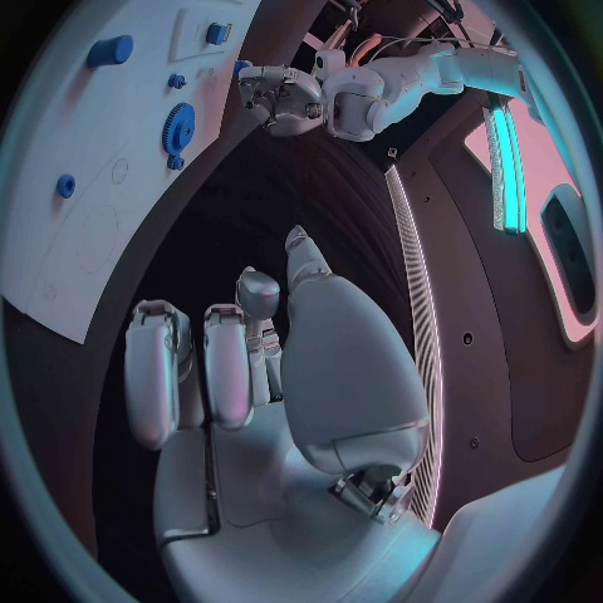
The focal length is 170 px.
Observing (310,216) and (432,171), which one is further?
(432,171)

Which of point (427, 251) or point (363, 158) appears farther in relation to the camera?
point (363, 158)

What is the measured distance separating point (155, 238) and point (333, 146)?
1.947 m

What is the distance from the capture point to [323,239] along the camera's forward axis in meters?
0.965

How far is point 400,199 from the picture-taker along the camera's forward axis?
1.973 meters

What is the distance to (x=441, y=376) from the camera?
3.193 ft

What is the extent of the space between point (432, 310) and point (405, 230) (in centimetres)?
92.3

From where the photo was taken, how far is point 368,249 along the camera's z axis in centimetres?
122.5

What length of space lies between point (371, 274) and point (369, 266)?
50 mm

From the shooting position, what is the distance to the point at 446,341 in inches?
40.64

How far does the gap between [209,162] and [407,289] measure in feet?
5.687

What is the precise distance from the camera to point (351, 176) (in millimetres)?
1491

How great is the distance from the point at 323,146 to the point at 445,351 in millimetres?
1836

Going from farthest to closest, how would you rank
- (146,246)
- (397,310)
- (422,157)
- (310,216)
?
(422,157) → (397,310) → (310,216) → (146,246)

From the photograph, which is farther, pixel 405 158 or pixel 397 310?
pixel 405 158

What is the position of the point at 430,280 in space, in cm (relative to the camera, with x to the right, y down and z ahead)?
(127.6, -15.9, 132.1)

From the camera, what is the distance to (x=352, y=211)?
1258 mm

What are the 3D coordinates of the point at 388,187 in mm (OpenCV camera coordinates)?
(1470, -1455, 2244)

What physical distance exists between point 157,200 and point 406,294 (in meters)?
1.750

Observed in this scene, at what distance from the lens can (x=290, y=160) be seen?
1027mm

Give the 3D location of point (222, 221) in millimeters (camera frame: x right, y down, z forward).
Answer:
(-313, -272, 652)

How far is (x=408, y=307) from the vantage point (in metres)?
1.374

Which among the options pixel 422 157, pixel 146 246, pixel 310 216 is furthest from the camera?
pixel 422 157
